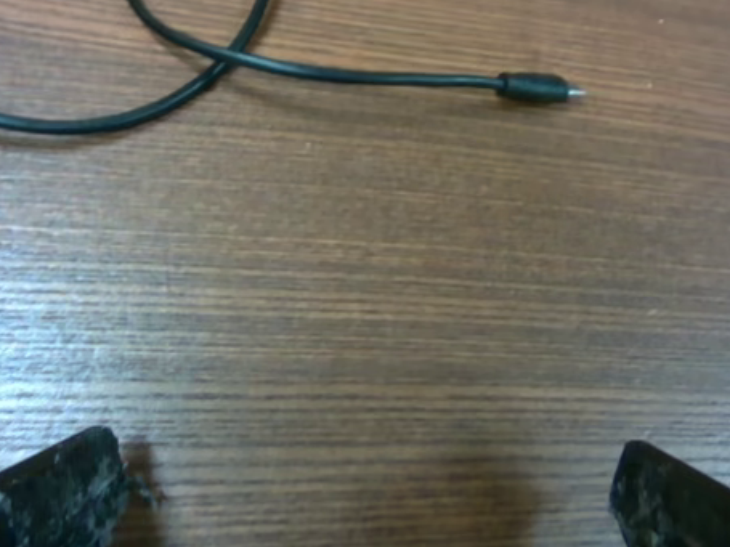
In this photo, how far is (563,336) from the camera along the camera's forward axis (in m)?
0.125

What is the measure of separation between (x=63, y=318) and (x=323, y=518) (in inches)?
2.70

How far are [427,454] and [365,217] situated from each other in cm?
5.8

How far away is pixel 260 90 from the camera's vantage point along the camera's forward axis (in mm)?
143

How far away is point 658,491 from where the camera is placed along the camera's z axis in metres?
0.082

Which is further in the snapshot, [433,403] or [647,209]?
[647,209]

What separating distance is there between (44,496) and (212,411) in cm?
3.6

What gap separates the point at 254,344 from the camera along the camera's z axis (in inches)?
4.50

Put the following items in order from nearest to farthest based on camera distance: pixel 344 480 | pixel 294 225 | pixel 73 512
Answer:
1. pixel 73 512
2. pixel 344 480
3. pixel 294 225

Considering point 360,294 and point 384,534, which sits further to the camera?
point 360,294

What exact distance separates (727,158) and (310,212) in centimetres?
12.9

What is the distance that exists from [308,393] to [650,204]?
108 millimetres

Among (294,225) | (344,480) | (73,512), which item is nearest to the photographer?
(73,512)

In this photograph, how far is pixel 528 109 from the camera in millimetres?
153

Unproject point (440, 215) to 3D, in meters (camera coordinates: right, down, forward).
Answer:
(0.019, -0.015, 0.134)

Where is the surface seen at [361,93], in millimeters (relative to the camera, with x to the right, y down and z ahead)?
(-1, -51, 147)

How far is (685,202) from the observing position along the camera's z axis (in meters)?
0.147

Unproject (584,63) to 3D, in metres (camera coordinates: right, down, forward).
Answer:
(0.070, -0.067, 0.165)

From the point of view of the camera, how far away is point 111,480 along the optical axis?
0.310 ft

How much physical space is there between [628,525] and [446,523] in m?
0.034

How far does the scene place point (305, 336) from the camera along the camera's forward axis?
0.116m

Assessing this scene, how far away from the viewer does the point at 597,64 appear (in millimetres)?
165
